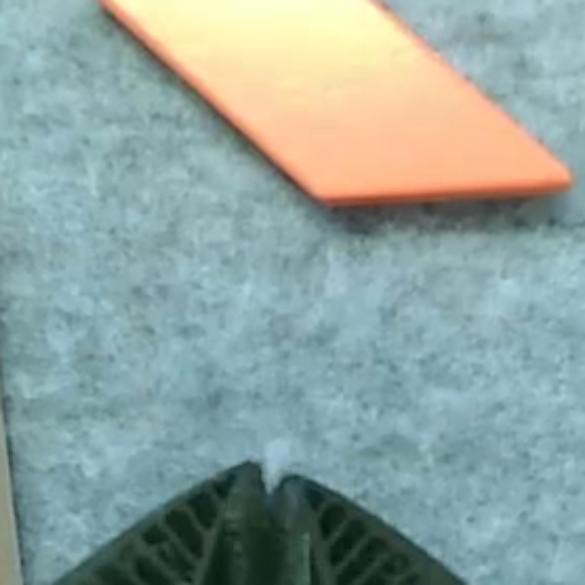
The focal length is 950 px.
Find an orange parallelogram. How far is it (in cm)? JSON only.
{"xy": [367, 118], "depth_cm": 13.0}
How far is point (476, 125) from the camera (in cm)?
12.8
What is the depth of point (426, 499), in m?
0.140
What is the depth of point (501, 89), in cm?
13.7
